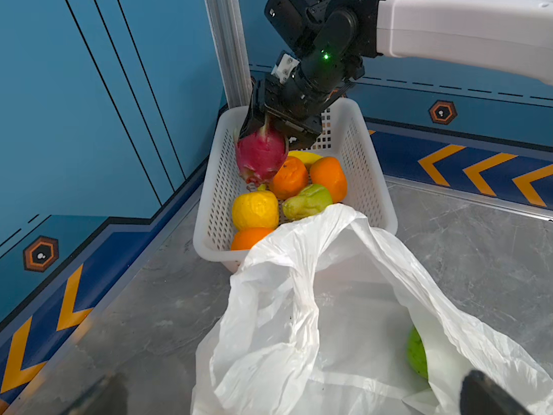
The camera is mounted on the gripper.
[request] How wide does the hand have to open to take the dragon fruit @ x=263, y=147?
[reply] 9.4cm.
[request] The green fruit @ x=415, y=347 — depth?
[reply] 38.4cm.
[request] What depth does the camera see the dragon fruit @ x=263, y=147 at?
[reply] 53.7cm.
